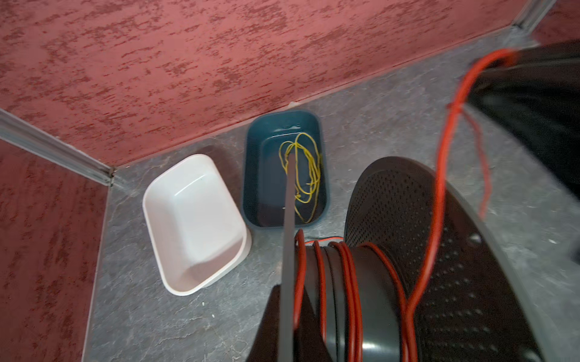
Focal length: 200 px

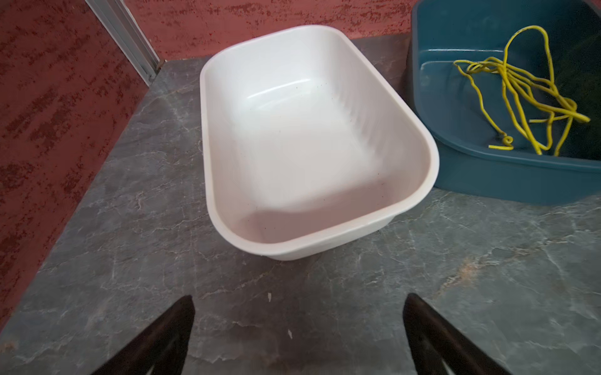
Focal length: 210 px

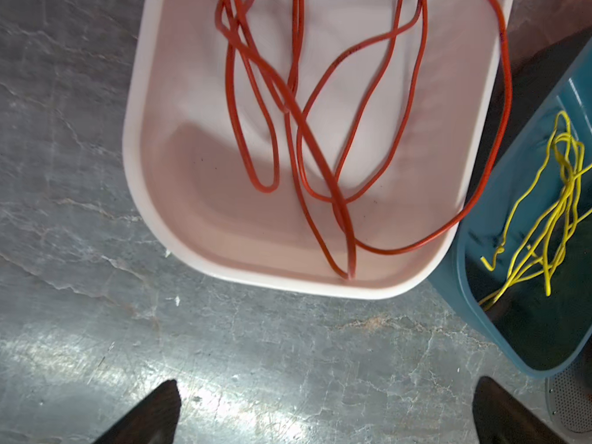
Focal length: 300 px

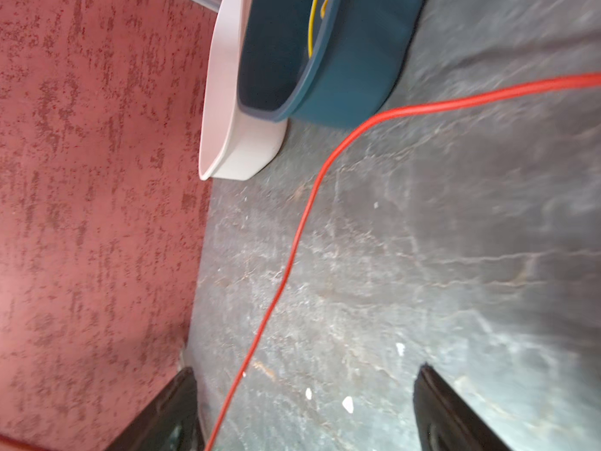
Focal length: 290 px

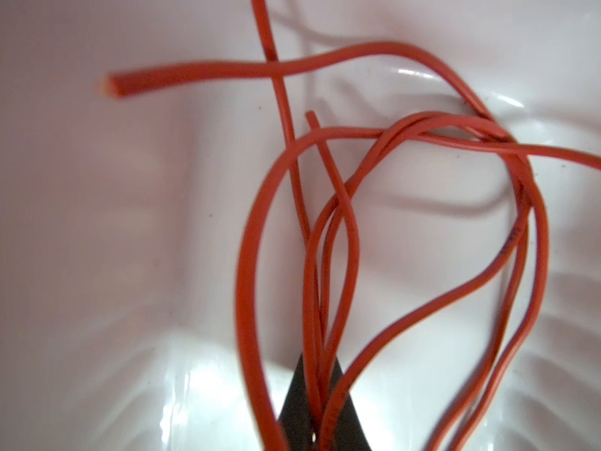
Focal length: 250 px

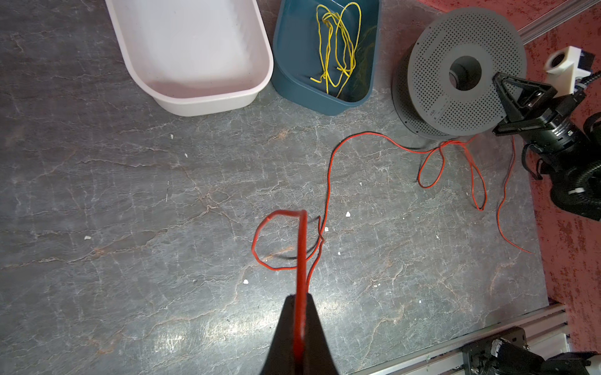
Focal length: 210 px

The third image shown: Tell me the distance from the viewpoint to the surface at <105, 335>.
The z-distance from the camera to the surface at <105, 335> is 18.2 centimeters.

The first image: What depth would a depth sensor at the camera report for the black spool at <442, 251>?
The depth of the black spool at <442, 251> is 8.7 centimeters.

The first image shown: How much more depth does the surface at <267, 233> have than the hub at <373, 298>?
The distance from the camera to the surface at <267, 233> exceeds that to the hub at <373, 298> by 30.8 centimeters.

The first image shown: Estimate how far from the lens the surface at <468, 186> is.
The distance between the lens and the surface at <468, 186> is 38.3 centimeters.

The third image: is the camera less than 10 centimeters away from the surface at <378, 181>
no

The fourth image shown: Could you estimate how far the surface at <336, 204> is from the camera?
The scene depth at the surface at <336, 204> is 22.5 centimeters.

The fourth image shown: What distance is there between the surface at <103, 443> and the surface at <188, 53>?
The real-world distance between the surface at <103, 443> and the surface at <188, 53> is approximately 82.9 centimeters.

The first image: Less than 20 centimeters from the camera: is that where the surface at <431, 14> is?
no

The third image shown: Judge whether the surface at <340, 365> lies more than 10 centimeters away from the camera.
yes

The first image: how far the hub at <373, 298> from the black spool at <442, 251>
distance from the hub at <373, 298> to the black spool at <442, 251> is roughly 4.1 centimeters

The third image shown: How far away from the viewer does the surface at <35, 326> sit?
The camera is separated from the surface at <35, 326> by 17.3 centimeters.

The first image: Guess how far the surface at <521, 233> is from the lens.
From the lens, the surface at <521, 233> is about 33.9 centimeters away.

